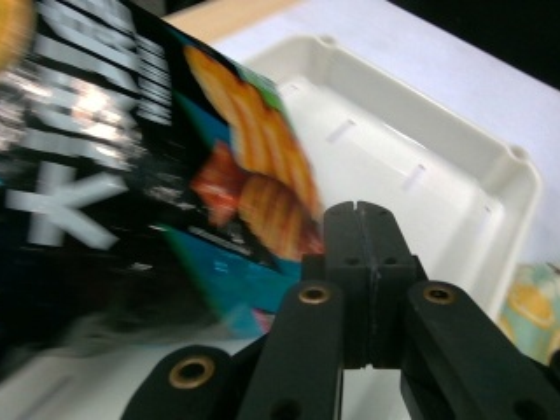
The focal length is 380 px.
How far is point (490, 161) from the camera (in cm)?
26.8
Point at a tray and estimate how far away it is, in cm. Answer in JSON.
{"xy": [436, 165], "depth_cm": 28.3}
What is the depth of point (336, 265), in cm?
7.9
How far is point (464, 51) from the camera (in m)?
0.404
